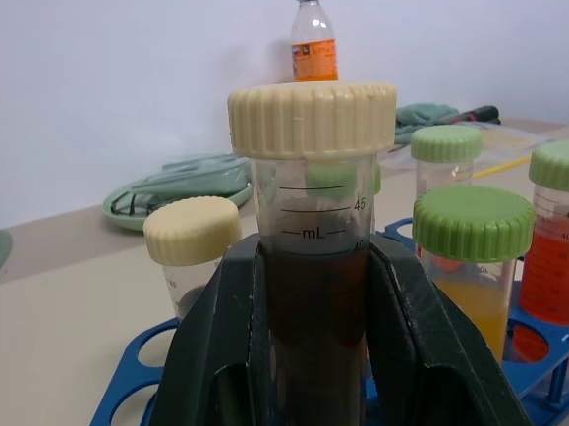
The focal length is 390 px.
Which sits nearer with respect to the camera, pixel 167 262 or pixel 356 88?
pixel 356 88

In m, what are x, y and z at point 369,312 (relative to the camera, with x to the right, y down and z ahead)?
(0.018, 0.021, 0.084)

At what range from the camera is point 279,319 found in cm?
8.7

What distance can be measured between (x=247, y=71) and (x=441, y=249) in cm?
51.8

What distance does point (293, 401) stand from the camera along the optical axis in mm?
93

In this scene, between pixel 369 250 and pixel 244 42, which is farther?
pixel 244 42

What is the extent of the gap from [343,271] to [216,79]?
53.7 centimetres

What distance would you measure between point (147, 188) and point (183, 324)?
16.24 inches

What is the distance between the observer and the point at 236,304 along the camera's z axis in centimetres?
6.7

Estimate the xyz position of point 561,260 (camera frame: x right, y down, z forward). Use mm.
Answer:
(117, 20, 164)

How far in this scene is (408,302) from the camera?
0.221 feet

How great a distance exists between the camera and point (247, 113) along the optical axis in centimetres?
7.2

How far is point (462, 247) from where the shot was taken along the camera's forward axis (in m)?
0.118

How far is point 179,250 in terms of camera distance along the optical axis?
0.140 m

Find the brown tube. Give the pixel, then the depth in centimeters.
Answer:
(313, 269), 8.0 centimeters

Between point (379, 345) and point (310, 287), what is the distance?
0.018 metres

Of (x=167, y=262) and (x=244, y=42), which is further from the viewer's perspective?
(x=244, y=42)

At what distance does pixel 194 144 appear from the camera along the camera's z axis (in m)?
0.579
